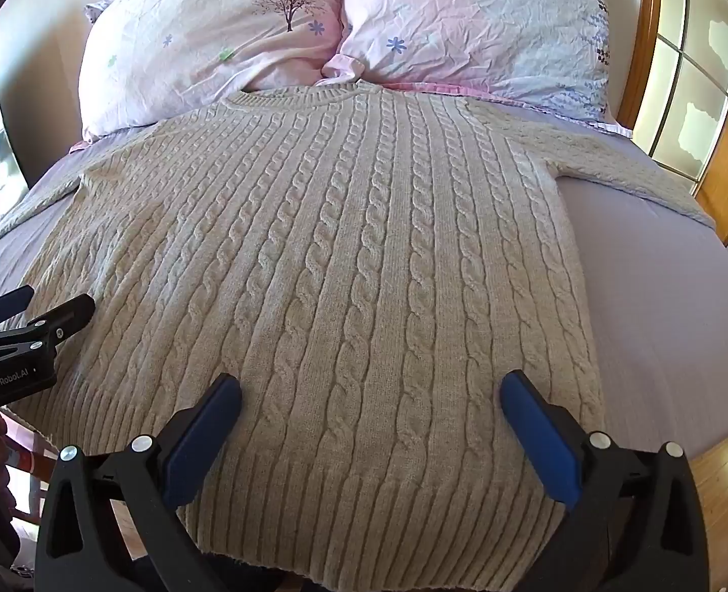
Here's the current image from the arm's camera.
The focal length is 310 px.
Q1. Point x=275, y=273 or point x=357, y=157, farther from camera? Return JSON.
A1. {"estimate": "point x=357, y=157"}

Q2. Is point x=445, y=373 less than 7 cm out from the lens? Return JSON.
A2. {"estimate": false}

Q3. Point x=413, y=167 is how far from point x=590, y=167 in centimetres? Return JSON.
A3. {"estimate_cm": 18.6}

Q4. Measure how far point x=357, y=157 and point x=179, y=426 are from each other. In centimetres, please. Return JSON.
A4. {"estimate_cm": 21.0}

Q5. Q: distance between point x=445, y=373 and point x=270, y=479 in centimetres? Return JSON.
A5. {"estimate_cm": 7.7}

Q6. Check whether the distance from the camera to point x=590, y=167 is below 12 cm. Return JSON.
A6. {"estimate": false}

